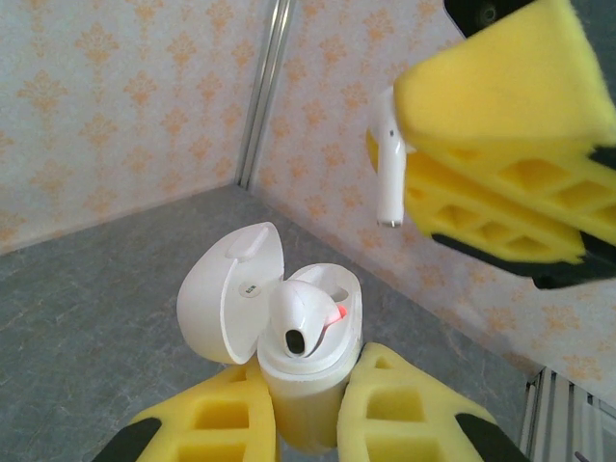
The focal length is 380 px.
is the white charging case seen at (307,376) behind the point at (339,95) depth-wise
No.
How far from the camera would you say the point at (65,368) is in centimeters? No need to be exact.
43 cm.
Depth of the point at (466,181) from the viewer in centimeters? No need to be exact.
9 cm.
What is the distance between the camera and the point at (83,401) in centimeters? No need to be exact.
40 cm.
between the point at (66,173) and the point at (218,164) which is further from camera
The point at (218,164).
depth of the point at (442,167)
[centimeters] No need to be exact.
9 cm.
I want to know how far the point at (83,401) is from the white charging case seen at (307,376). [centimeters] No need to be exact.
44 cm.
